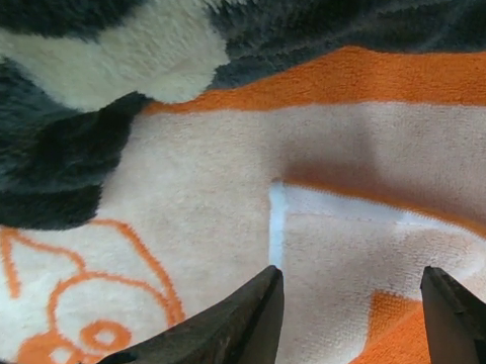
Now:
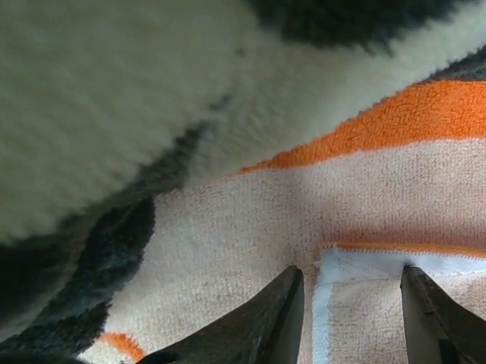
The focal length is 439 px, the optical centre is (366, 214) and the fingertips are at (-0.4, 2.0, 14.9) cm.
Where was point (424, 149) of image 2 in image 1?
[376, 109]
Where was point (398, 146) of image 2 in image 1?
[350, 103]
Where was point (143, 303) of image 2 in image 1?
[136, 203]
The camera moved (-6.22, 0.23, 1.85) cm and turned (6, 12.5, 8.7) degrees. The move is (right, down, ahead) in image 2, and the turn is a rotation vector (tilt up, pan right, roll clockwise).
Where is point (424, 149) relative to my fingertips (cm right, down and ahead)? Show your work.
Same point in image 1: (376, 109)
Lens distortion: small
Without the rotation = (376, 109) rotated by (-6, -12.5, -8.7) degrees = (267, 162)
Shift in x = 267 - 424 = -157 px
Pixels from centre = 267 - 366 = -99 px
Depth = (focal length * move right - pixels from centre * move ahead) / shift = (439 * (-6.22) - (-99) * 1.85) / (-157) = (-2730.58 - (-183.15)) / (-157) = -2547.43 / (-157) = 16.2 cm
Right of the camera = (x - centre x) * depth / focal length = (424 - 366) * 16.2 / 439 = 2.1 cm
Down from the camera = (y - centre y) * depth / focal length = (149 - 214) * 16.2 / 439 = -2.4 cm
From the fingertips = (right, down, depth) - fingertips = (2.1, -2.4, 16.2) - (-0.4, 2.0, 14.9) = (2.5, -4.4, 1.3) cm
Between the fingers? no
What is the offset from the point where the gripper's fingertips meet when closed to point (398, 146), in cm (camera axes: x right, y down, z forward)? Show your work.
Same point in image 1: (350, 103)
Lens distortion: small
Without the rotation = (350, 103) rotated by (-6, -12.5, -8.7) degrees = (240, 159)
Shift in x = 240 - 398 = -158 px
Pixels from centre = 240 - 366 = -126 px
Depth = (focal length * move right - pixels from centre * move ahead) / shift = (439 * (-6.22) - (-126) * 1.85) / (-158) = (-2730.58 - (-233.1)) / (-158) = -2497.48 / (-158) = 15.8 cm
Right of the camera = (x - centre x) * depth / focal length = (398 - 366) * 15.8 / 439 = 1.2 cm
Down from the camera = (y - centre y) * depth / focal length = (146 - 214) * 15.8 / 439 = -2.4 cm
From the fingertips = (right, down, depth) - fingertips = (1.2, -2.4, 15.8) - (-0.4, 2.0, 14.9) = (1.6, -4.4, 0.9) cm
Between the fingers? no
